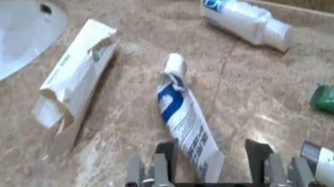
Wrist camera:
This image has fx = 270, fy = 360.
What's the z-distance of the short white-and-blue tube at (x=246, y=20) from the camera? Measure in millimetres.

about 345 millimetres

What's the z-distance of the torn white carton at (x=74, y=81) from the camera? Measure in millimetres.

about 273 millimetres

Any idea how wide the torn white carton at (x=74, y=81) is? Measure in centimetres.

about 4.7 centimetres

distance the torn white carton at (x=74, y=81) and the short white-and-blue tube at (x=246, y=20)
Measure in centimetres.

about 20.6 centimetres

